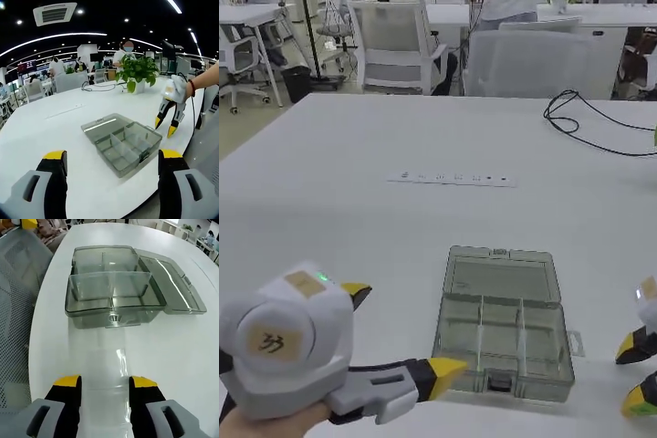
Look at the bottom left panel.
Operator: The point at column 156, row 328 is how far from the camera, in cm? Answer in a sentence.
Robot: Seen from the camera, the point at column 156, row 328 lies at a depth of 15.0 centimetres.
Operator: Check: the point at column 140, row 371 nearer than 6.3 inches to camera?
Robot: yes
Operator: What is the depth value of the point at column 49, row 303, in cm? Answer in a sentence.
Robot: The z-distance from the camera to the point at column 49, row 303 is 15.9 centimetres.
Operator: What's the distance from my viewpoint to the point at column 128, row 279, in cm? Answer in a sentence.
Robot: In camera coordinates, the point at column 128, row 279 has a depth of 13.4 centimetres.
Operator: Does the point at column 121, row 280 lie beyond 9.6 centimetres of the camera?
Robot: yes
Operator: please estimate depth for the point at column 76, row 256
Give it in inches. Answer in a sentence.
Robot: The point at column 76, row 256 is at a depth of 6.2 inches.
